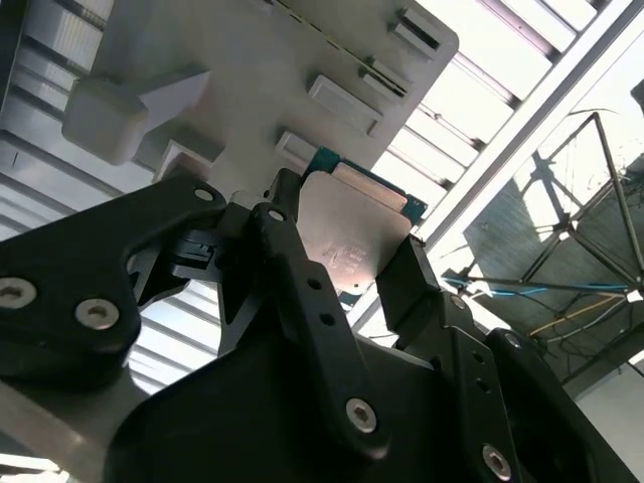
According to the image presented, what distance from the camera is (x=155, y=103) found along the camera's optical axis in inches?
8.09

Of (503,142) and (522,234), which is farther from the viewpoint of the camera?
(522,234)

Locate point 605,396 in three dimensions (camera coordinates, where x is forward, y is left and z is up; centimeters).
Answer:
(113.0, -81.8, -45.3)

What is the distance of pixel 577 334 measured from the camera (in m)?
1.460

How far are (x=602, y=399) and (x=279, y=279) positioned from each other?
4.624ft

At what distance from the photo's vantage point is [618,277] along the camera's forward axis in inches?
49.79

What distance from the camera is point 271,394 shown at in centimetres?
6.7

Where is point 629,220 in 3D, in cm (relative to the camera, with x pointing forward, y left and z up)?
(100.2, -78.6, 4.7)

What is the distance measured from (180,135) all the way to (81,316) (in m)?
0.266

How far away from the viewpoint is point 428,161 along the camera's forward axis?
0.327 m

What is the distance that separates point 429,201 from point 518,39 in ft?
0.444

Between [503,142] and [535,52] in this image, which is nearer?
[535,52]

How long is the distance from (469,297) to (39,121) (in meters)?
1.276

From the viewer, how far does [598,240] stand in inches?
50.10

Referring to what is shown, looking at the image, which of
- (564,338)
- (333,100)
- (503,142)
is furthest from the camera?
(564,338)

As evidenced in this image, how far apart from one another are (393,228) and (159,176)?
207mm

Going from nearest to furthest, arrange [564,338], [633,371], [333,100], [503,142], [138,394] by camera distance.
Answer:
[138,394] → [333,100] → [503,142] → [633,371] → [564,338]

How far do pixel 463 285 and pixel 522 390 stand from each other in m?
1.299

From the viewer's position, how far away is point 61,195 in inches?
13.44

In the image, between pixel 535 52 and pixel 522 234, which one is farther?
pixel 522 234

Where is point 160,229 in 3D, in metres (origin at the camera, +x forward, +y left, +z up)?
(0.086, 0.034, 0.002)

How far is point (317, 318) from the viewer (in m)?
0.077

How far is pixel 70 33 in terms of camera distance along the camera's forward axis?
0.283m
